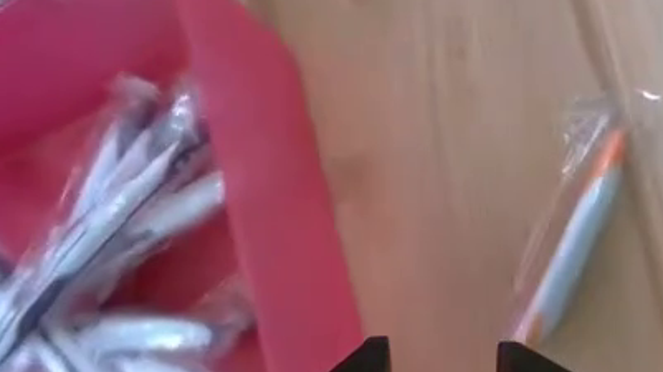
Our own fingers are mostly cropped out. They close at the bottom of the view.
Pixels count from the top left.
Which direction and how far sideways to align the fingertips with the orange toothbrush seen at (x=564, y=271)? (in cm) Round it. Reply in plain English.
5 centimeters to the right, more or less.
Measured only along the gripper's pointing direction, how far away from the fingertips is the orange toothbrush seen at (x=564, y=271)? (in cm) Round it. Reply in plain English.
Roughly 7 centimeters ahead of the tips.
